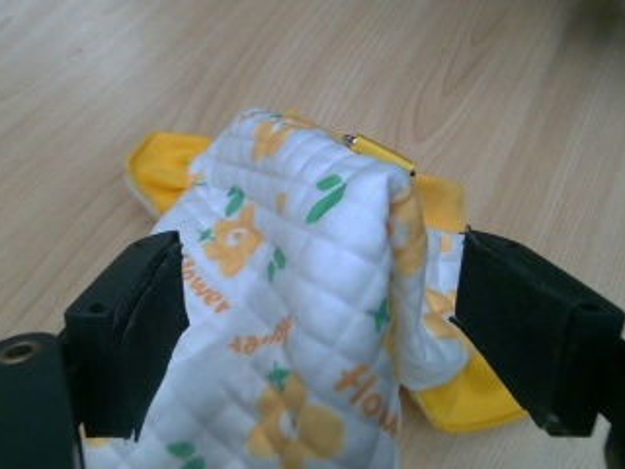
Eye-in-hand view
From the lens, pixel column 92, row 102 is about 23.8 centimetres away.
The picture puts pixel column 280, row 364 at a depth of 11.3 centimetres.
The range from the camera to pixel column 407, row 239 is 10.0 centimetres.
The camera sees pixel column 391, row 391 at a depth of 8.8 centimetres.
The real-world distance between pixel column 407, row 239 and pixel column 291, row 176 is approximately 3.8 centimetres.
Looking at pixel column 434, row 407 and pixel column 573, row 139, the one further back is pixel column 573, row 139.
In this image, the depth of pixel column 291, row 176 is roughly 11.9 centimetres.
